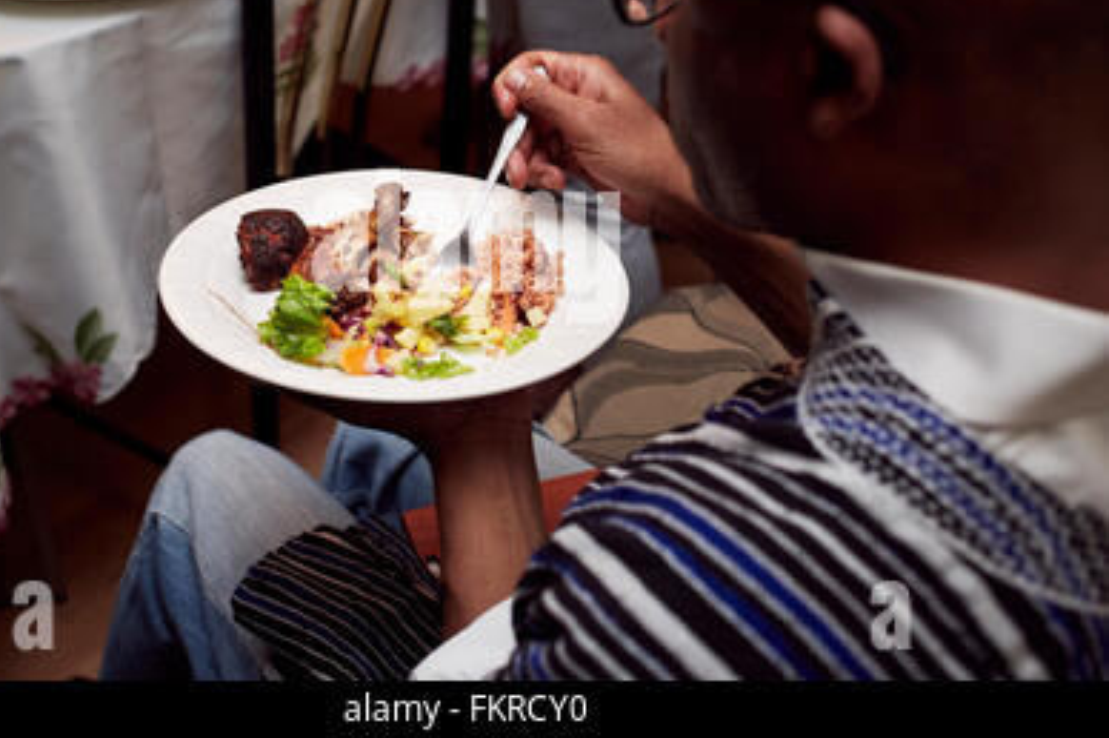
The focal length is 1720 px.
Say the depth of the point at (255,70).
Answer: 124.5 centimeters
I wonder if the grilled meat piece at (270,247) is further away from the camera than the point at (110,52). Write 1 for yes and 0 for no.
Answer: 0
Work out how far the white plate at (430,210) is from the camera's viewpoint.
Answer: 105.3 centimeters
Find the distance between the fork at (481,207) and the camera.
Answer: 104.9 centimeters
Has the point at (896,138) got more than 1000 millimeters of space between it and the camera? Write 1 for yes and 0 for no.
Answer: 0
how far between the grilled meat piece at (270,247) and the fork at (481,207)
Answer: 14.0 centimeters
